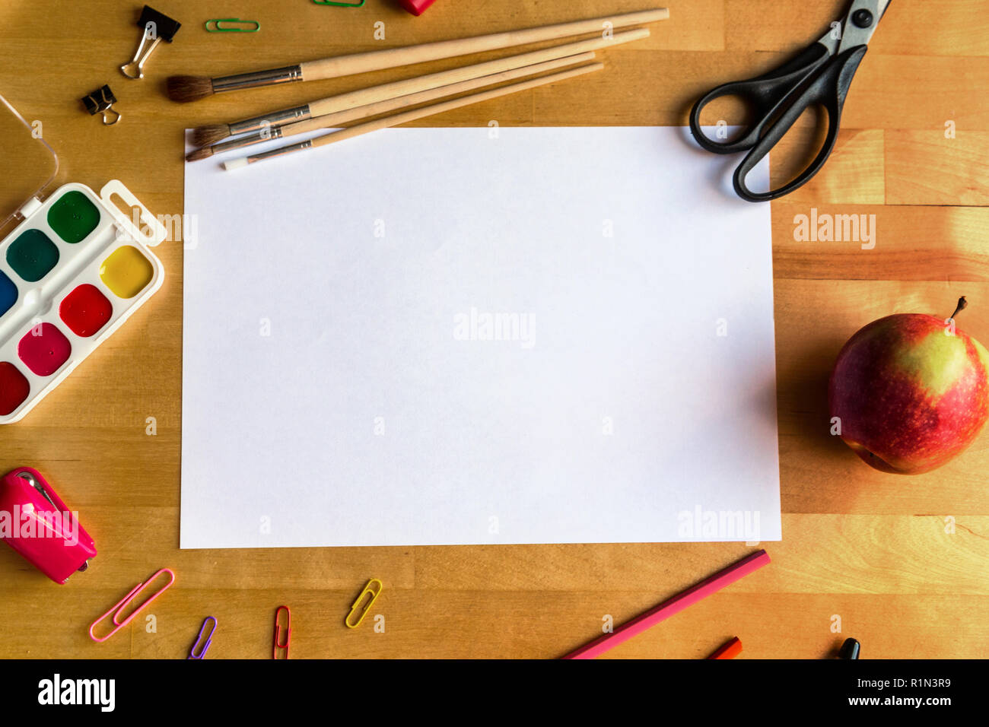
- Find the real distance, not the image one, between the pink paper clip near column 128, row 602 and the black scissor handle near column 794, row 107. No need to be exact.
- roughly 406 mm
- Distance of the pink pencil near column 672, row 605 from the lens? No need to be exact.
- roughly 448 mm
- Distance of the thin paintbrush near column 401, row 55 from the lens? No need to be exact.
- roughly 453 mm
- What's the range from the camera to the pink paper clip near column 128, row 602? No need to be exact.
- roughly 447 mm
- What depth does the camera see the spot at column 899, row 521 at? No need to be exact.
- roughly 458 mm
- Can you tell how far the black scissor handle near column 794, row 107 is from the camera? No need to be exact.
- roughly 449 mm
